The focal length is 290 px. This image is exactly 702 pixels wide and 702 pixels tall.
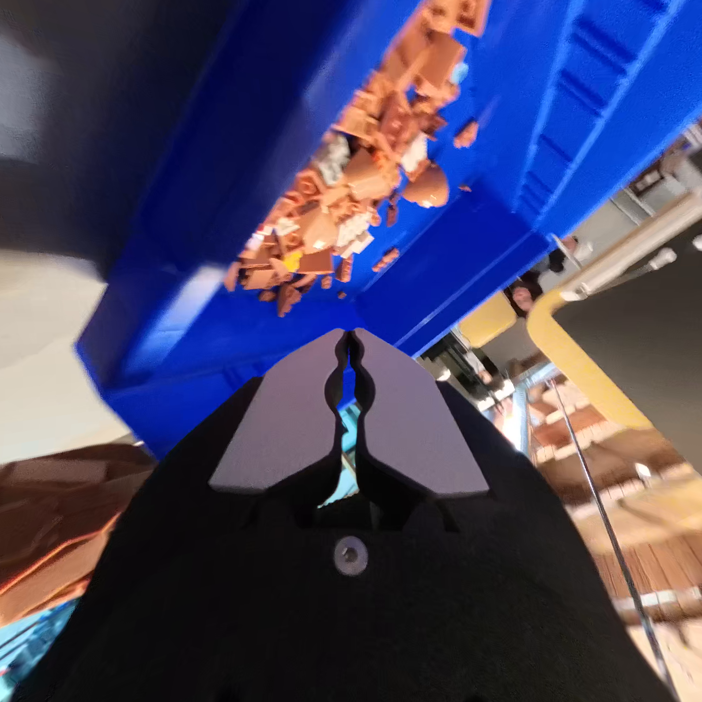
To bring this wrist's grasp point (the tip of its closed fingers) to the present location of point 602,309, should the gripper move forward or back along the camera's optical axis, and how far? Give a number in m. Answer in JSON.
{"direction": "forward", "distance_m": 0.224}

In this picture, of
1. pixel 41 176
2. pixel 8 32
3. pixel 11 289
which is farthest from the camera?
pixel 11 289

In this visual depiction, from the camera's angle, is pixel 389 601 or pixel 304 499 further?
pixel 304 499

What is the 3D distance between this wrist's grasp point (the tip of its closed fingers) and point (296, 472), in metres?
0.086

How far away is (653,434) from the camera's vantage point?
3.416 meters

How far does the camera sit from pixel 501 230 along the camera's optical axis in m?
0.293

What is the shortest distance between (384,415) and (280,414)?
2.9 cm

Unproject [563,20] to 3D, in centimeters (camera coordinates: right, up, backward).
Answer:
(7.3, 11.3, -10.1)

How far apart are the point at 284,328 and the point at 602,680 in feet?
0.678

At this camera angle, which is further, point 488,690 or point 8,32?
point 8,32

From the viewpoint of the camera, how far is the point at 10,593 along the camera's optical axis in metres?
0.082

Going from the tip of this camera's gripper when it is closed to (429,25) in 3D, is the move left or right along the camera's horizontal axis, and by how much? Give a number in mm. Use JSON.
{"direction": "right", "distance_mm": 32}

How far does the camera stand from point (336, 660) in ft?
0.130

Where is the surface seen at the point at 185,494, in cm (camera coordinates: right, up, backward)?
(-3.5, -3.0, -6.2)

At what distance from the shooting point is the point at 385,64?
0.111 m

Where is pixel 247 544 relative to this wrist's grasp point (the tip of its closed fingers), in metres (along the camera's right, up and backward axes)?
(-0.017, -0.042, 0.093)

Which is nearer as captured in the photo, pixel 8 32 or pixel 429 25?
pixel 8 32

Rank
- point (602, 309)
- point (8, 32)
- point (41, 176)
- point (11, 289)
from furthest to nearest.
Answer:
point (602, 309) > point (11, 289) > point (41, 176) > point (8, 32)

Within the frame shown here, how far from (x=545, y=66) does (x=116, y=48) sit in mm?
153

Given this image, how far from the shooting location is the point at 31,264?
0.341 ft

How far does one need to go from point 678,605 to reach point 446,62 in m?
3.662

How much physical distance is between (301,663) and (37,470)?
0.376 ft

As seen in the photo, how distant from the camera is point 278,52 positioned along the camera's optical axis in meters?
0.063

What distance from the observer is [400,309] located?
13.52 inches

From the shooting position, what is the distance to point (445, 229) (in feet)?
1.022

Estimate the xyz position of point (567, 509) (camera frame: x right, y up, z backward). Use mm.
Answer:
(2610, -1906, -3542)
